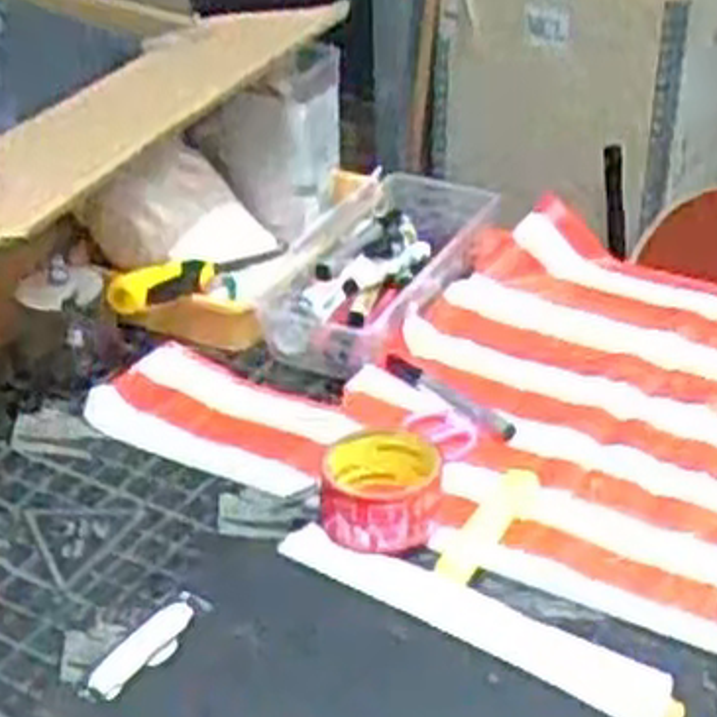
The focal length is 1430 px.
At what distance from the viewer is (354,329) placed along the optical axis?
3.848ft

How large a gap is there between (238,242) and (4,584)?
0.435 m

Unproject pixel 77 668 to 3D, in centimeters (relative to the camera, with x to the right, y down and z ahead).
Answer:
(-18.1, 19.9, 90.8)

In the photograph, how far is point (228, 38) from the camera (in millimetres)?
1256

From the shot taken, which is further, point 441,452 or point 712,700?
point 441,452

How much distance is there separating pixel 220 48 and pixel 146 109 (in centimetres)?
9.0

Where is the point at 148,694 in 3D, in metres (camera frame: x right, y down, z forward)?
(-0.126, 0.202, 0.847)

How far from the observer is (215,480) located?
107.3 cm

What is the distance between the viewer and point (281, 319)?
1.178m

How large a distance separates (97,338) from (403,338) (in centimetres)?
24.7

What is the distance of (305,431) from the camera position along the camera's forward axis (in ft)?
3.603

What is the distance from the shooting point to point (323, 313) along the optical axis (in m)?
1.189

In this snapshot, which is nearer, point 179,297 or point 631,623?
point 631,623

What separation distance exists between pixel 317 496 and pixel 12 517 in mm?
220

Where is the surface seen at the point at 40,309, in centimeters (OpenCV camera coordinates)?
(-25.3, -3.8, 114.2)

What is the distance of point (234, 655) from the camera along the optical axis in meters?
0.878

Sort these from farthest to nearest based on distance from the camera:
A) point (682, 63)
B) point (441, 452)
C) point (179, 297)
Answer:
point (682, 63)
point (179, 297)
point (441, 452)

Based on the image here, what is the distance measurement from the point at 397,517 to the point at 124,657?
0.687 ft

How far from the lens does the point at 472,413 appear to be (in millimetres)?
1107

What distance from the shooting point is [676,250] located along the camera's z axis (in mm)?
2453

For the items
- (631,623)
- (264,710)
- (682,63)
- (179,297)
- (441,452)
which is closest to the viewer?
(264,710)

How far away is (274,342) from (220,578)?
0.271 m

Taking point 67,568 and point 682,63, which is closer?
point 67,568
